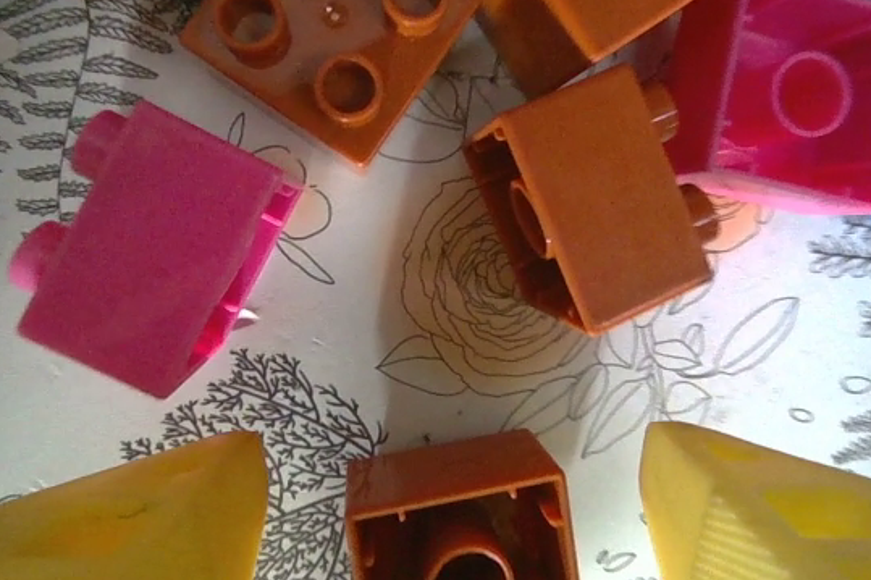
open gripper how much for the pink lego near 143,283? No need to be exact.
To grasp the pink lego near 143,283, the gripper must open about 2 cm.
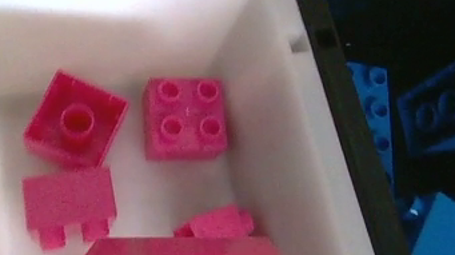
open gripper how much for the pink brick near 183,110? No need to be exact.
To grasp the pink brick near 183,110, the gripper must open about 3 cm.
